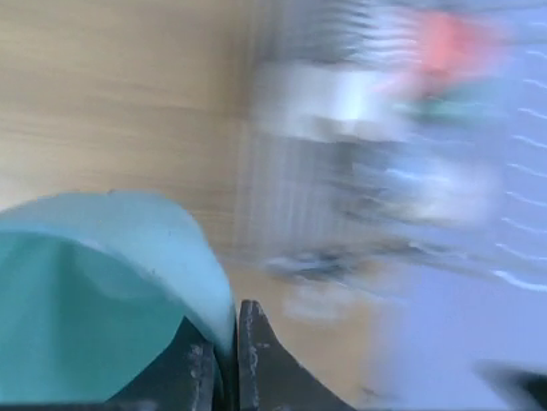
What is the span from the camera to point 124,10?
396 millimetres

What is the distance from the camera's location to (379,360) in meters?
0.830

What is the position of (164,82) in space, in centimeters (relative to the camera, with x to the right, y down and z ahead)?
(-9.1, -10.3, 43.4)

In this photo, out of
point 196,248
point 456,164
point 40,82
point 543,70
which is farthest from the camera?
point 543,70

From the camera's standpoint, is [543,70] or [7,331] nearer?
[7,331]

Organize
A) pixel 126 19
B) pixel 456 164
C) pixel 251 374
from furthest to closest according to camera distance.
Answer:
pixel 456 164 → pixel 126 19 → pixel 251 374

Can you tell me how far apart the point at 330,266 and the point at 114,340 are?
408 mm

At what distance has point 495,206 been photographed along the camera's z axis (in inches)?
33.48

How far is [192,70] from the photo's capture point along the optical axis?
0.455m

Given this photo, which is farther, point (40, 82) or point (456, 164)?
point (456, 164)

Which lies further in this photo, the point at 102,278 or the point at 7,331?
the point at 102,278

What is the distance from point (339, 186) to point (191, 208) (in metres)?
0.201

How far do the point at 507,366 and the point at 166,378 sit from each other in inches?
33.60

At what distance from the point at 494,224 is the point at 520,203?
5.0cm

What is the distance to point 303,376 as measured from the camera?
0.087 metres

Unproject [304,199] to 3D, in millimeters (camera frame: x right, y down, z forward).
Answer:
(34, -7, 604)

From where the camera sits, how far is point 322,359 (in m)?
0.699

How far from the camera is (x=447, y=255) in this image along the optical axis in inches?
30.76

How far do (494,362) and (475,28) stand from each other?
49.8 cm

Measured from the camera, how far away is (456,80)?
681 millimetres

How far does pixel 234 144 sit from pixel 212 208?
0.065 m

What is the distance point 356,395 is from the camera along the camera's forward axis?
79.1 cm

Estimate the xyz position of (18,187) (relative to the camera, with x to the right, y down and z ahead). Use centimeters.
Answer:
(-17.9, -1.3, 35.3)
